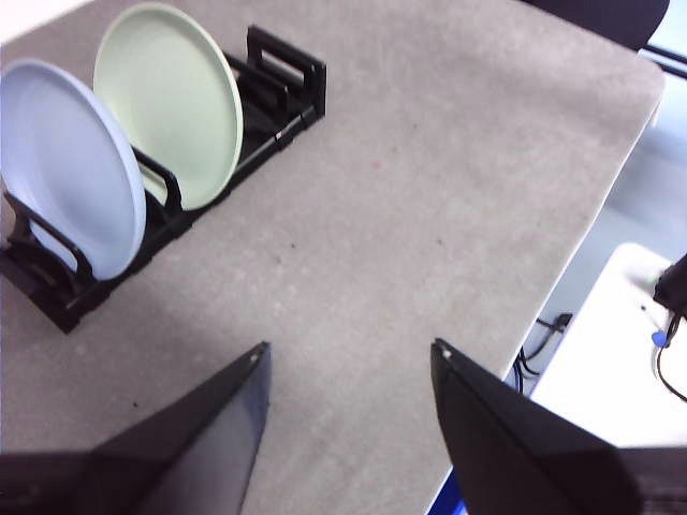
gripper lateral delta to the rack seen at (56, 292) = left: 27.7 centimeters
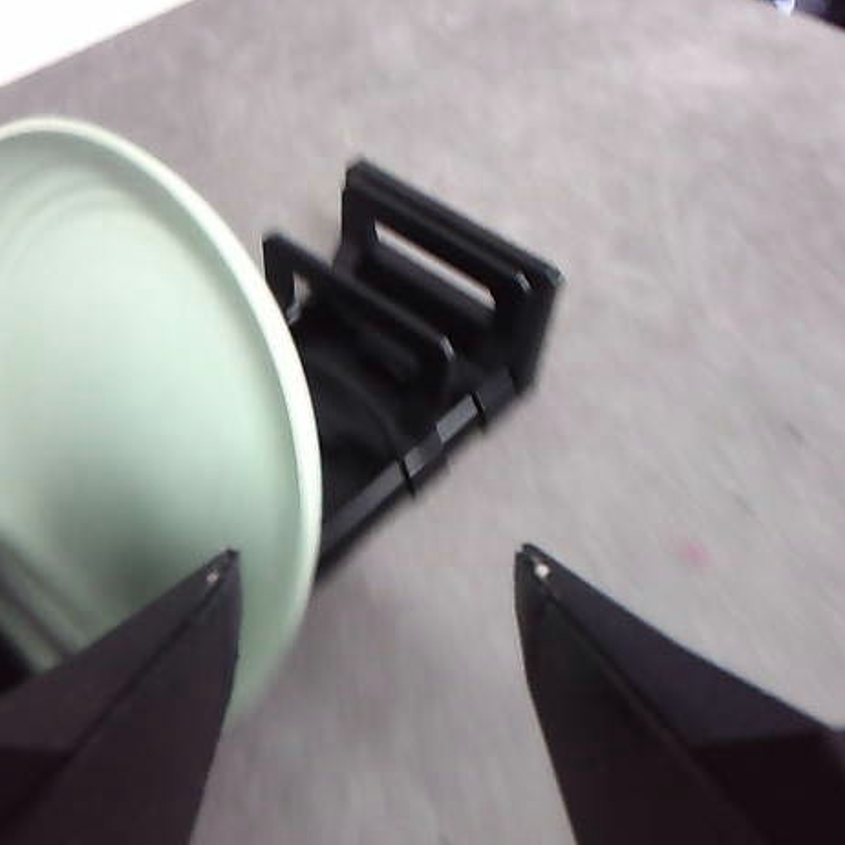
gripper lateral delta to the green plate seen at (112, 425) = left: 9.0 centimeters
